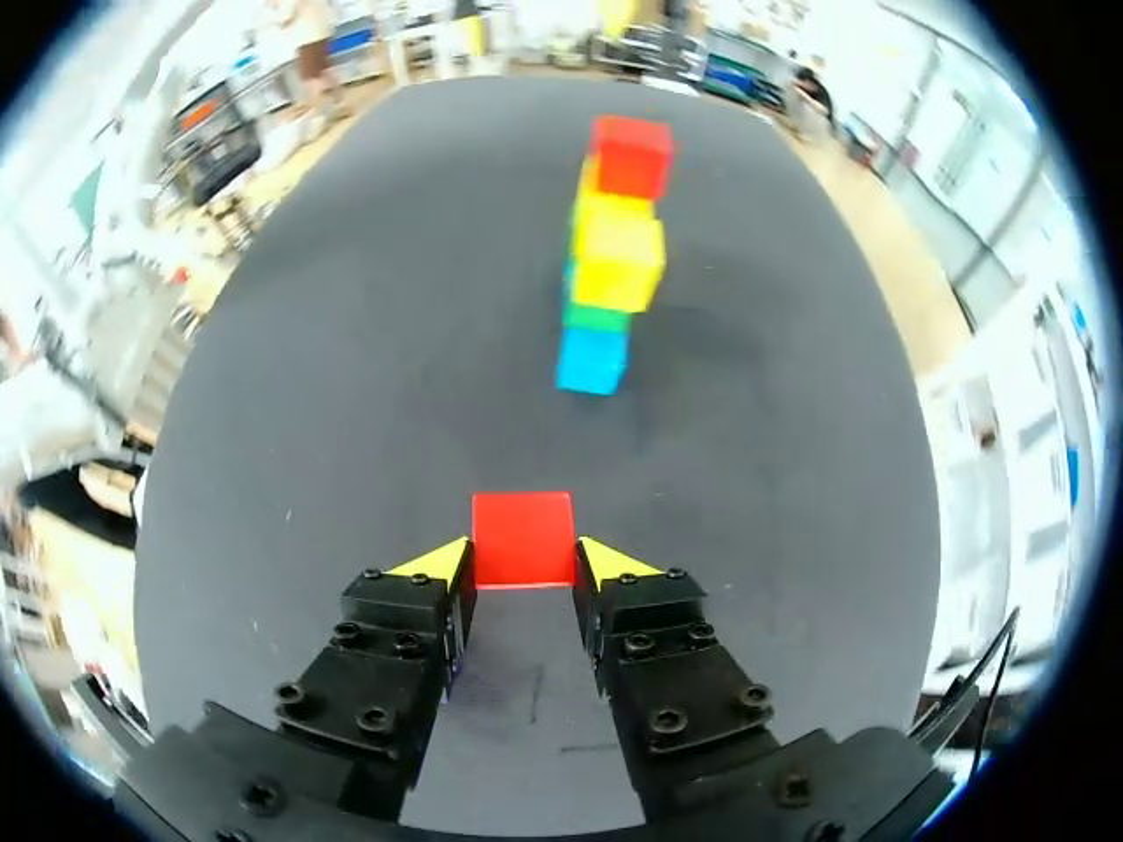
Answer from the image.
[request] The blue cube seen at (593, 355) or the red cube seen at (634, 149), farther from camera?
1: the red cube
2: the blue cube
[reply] 2: the blue cube
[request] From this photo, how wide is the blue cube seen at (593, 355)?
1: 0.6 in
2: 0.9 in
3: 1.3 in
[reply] 3: 1.3 in
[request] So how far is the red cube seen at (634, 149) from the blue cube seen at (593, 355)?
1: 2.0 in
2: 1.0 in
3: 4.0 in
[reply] 3: 4.0 in
